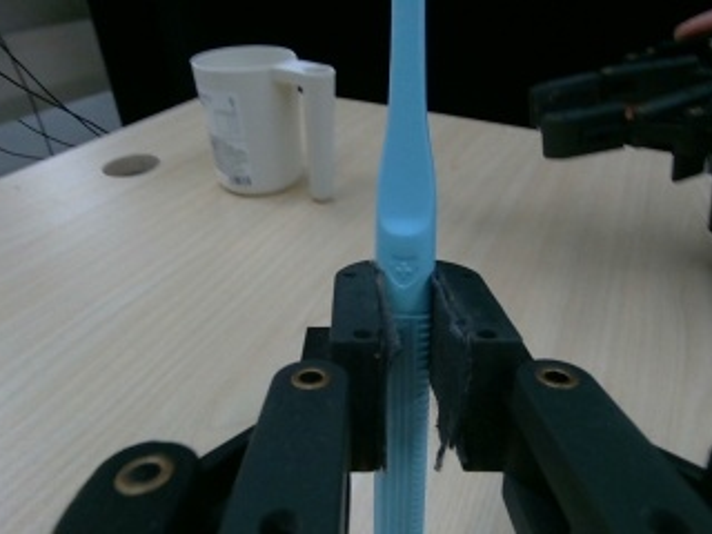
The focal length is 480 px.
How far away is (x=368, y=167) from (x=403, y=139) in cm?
35.2

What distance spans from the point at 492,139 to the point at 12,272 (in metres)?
0.41

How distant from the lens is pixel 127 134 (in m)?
0.50

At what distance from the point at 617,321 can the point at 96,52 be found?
179.9 centimetres

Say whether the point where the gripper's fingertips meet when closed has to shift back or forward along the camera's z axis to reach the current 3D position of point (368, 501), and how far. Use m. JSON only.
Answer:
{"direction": "forward", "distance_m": 0.073}

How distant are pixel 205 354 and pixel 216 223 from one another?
0.13 meters

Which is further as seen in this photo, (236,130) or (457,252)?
(236,130)

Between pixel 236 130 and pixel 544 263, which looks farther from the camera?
pixel 236 130

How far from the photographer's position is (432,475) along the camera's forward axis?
7.73 inches

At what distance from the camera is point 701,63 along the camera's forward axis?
26.0 cm

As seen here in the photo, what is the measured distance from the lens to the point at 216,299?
0.938ft

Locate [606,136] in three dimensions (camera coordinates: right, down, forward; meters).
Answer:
(0.130, -0.067, 0.247)

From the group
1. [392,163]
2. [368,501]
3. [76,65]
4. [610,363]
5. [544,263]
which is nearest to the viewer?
[392,163]

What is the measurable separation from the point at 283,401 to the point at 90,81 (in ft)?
6.13

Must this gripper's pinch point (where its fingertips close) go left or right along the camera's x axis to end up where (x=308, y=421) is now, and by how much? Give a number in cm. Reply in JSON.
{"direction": "left", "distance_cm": 1.8}

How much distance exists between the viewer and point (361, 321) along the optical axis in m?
0.08

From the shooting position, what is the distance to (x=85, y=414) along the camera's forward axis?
221 millimetres

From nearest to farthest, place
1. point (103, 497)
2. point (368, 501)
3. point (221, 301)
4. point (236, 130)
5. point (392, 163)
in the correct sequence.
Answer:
point (103, 497) → point (392, 163) → point (368, 501) → point (221, 301) → point (236, 130)

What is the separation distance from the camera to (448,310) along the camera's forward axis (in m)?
0.08

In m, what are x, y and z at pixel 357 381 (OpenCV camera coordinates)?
(0.000, 0.017, 0.072)

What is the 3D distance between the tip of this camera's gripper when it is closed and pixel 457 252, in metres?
0.22

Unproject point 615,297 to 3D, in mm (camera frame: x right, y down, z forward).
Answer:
(155, 18, 284)

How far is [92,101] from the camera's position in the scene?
161.4 cm

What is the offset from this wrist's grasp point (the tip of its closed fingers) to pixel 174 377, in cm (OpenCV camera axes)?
(-10.0, 4.6, 12.4)

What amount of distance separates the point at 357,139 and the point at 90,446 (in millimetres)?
361

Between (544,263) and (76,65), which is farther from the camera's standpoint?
(76,65)

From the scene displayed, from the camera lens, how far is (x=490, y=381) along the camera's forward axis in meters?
0.07
